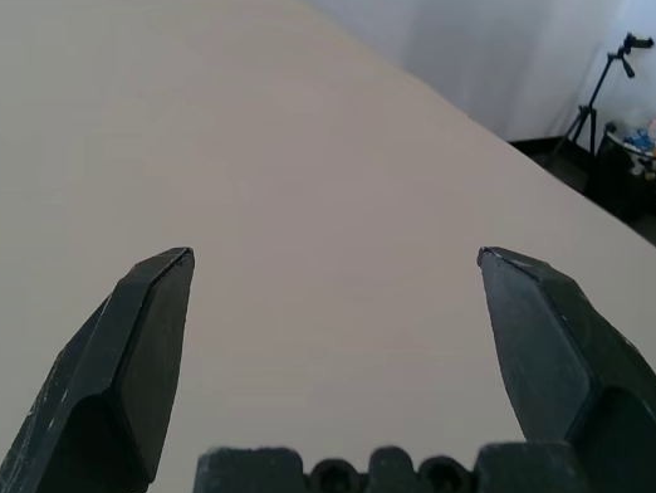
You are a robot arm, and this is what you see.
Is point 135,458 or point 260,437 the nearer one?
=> Point 135,458
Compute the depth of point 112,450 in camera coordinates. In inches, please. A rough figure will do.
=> 3 in
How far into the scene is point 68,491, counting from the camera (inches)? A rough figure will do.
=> 3 in
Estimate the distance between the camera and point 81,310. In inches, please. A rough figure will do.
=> 8 in
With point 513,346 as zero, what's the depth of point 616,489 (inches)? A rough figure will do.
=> -1 in
